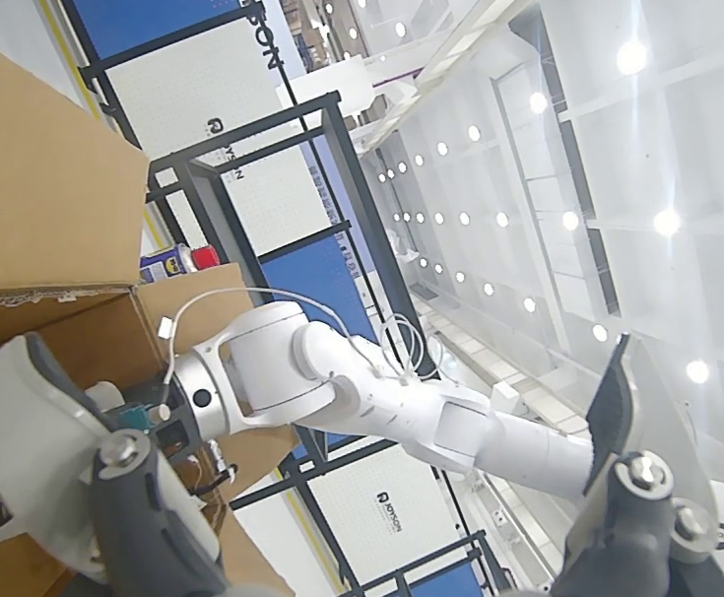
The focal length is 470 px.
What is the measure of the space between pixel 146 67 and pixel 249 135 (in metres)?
2.333

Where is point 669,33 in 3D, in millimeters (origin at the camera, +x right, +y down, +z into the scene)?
(3092, -2685, 4548)

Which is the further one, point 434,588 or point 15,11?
point 434,588

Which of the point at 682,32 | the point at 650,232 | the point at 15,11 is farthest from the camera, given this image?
the point at 650,232

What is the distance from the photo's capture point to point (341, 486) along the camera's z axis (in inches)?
124.69

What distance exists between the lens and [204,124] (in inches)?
114.26

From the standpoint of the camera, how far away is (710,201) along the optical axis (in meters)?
4.737

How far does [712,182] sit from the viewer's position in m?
4.649

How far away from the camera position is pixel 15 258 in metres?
0.257

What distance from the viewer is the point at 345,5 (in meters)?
8.752

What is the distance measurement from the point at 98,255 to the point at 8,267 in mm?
103

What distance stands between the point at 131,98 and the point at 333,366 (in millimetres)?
3015

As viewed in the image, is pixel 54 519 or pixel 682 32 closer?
pixel 54 519

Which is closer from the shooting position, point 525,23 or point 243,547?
point 243,547

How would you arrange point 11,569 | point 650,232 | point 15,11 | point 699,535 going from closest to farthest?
point 699,535 < point 11,569 < point 15,11 < point 650,232

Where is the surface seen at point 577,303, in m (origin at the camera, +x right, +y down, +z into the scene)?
(3.187, 0.077, 6.790)

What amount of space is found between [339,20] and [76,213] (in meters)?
9.894

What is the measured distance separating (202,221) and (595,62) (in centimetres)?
610.5

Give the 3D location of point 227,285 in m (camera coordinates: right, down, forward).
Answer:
(-0.145, -0.014, 0.516)

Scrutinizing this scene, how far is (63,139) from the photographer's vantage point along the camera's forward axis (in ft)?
0.953

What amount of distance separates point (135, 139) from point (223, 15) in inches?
34.93

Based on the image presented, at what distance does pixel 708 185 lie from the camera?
15.452 feet

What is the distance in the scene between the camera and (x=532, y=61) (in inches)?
250.74
